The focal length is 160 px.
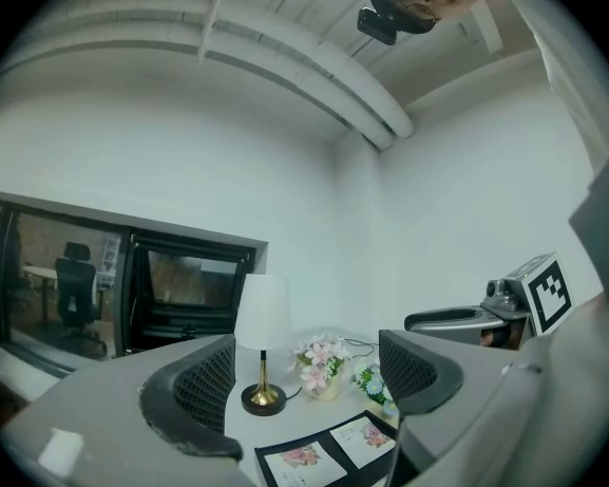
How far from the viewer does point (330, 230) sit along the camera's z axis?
4.262 ft

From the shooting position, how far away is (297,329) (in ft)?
3.267

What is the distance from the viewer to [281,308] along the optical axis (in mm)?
356

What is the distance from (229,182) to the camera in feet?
2.991

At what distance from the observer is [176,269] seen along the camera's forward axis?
1151 millimetres

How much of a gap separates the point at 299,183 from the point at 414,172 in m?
0.899

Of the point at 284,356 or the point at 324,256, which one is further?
the point at 324,256

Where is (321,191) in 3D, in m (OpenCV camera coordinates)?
(0.144, -0.442, 1.320)

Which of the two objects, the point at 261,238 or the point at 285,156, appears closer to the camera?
the point at 261,238

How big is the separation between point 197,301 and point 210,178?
111.1cm

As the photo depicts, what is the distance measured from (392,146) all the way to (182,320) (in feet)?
8.056

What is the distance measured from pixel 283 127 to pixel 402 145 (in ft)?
3.412

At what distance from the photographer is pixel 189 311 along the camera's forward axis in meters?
1.212

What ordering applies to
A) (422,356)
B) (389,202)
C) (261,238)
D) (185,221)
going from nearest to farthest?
(422,356) < (185,221) < (261,238) < (389,202)

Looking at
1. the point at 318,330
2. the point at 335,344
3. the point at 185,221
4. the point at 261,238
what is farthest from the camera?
the point at 318,330

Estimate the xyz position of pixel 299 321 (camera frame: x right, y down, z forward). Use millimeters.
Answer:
(-35, 536, 1016)

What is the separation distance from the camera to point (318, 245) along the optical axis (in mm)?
1205

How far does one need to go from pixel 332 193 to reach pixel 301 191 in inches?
13.40

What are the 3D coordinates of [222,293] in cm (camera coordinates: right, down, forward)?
(-78.7, 47.1, 137.1)

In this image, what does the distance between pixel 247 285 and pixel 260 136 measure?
1.197m

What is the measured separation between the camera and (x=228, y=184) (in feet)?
2.976

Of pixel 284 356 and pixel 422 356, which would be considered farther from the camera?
pixel 284 356

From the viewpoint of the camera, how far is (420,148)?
99.1 centimetres
